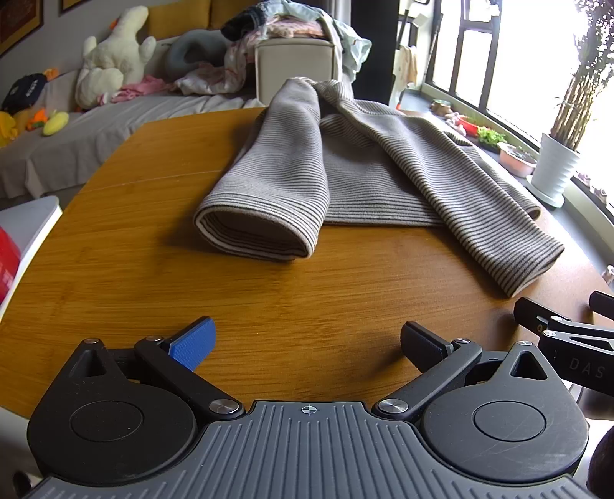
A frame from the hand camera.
* **depth to pixel (494, 227) (cm):** 21.2
* **pixel (505, 47) z-depth (cm):** 165.2
* **pixel (451, 455) z distance from camera (cm):** 4.1
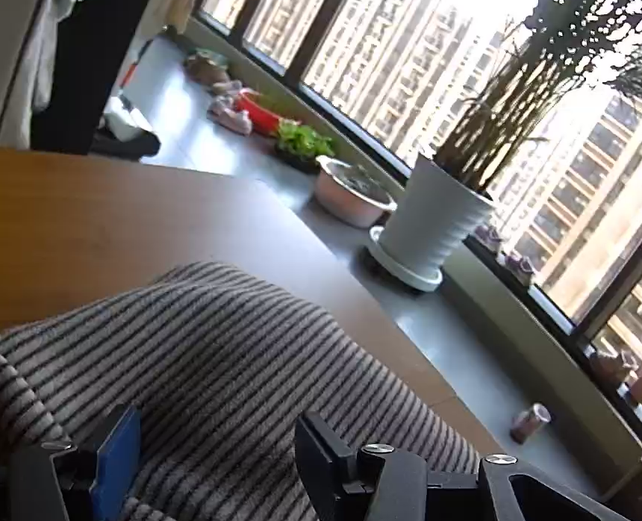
* **depth to pixel (587, 40) (cm):** 160.9
* **pixel (533, 57) z-depth (cm):** 169.7
* **pixel (187, 54) z distance from camera (cm):** 330.4
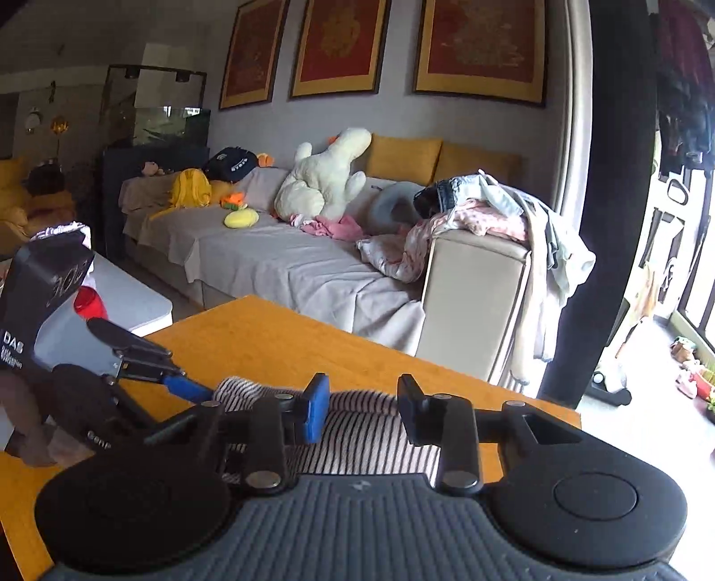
* **depth to pixel (354, 75) (cm):** 161.0
* **pixel (478, 393) z-depth (cm):** 40.0
* **pixel (570, 135) z distance from camera (cm):** 81.7
